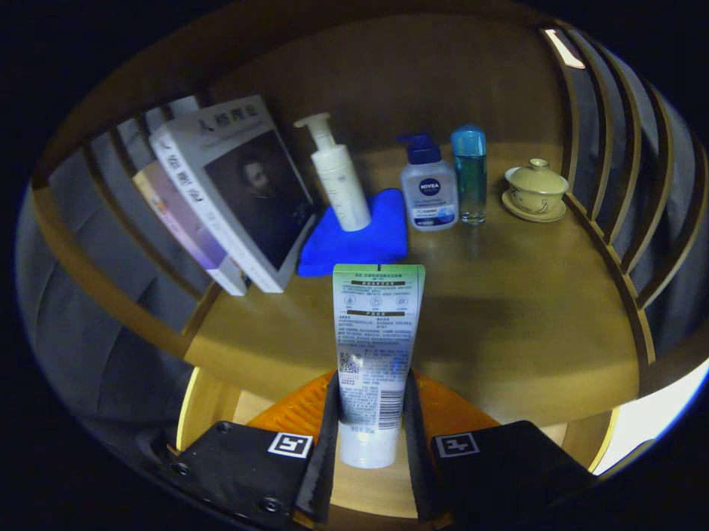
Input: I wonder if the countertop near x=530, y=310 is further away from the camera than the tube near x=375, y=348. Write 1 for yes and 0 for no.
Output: 1
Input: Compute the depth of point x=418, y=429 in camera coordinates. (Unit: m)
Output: 0.071m
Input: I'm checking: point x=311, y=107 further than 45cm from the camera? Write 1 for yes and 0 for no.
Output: 0
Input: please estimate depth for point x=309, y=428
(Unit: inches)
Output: 2.9in
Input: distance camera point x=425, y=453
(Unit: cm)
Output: 5.4cm
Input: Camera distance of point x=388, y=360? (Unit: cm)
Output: 11.2cm
